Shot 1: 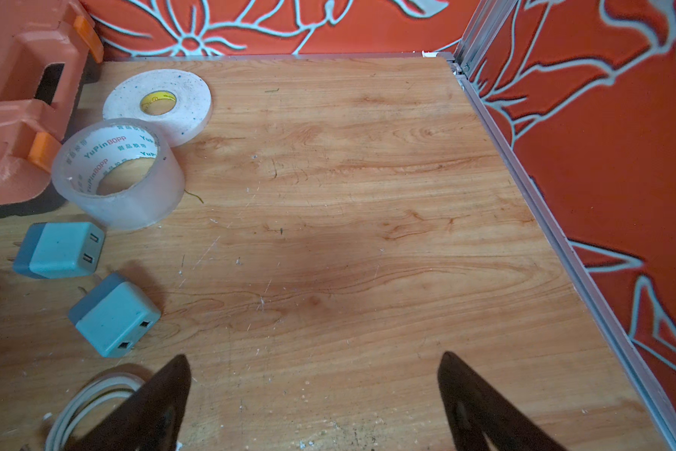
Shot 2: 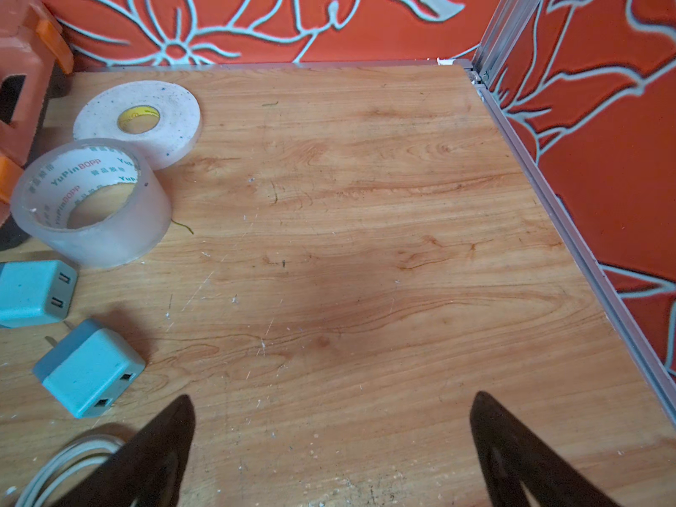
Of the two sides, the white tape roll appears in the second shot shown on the left.
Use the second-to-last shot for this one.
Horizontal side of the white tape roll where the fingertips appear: right
